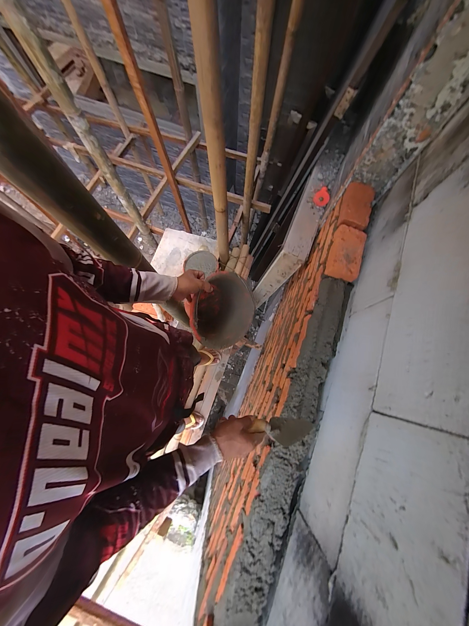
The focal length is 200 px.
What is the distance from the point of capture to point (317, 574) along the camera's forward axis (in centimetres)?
42.3

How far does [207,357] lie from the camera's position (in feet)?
4.467

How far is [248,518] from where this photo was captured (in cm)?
59.4

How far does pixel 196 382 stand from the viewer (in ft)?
4.378

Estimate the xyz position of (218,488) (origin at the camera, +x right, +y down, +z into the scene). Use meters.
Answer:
(-0.085, 0.963, 1.111)

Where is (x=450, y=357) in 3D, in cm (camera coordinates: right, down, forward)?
(35.7, 7.4, 33.4)

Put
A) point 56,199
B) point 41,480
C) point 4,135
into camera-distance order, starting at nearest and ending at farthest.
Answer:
point 41,480
point 4,135
point 56,199

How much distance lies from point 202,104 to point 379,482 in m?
1.132

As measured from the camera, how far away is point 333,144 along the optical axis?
125.3 cm

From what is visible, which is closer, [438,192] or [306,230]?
[438,192]

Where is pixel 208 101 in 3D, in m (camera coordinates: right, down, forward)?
(-0.087, -0.713, 0.681)

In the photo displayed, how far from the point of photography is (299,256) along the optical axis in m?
1.039

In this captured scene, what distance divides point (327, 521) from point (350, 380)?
0.325 metres

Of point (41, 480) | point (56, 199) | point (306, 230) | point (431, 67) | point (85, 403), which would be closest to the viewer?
point (41, 480)

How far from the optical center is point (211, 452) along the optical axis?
37.6 centimetres

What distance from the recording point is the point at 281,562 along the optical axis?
0.547 m

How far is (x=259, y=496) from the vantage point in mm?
573

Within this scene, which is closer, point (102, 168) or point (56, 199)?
point (56, 199)

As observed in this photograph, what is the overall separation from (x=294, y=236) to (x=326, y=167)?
0.490m

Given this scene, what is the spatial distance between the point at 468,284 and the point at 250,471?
0.772 m

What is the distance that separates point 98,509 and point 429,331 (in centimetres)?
62.6

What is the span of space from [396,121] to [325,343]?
2.409 feet

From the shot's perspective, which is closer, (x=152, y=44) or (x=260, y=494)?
(x=260, y=494)
